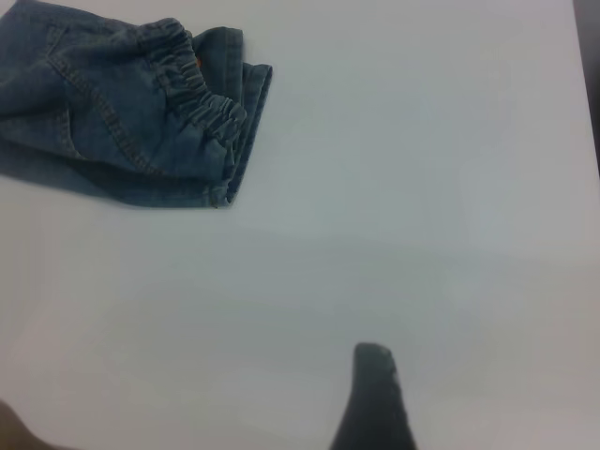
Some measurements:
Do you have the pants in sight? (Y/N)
Y
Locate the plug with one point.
not in the image
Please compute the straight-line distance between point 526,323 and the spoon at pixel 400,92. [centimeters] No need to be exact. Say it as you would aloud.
not in the image
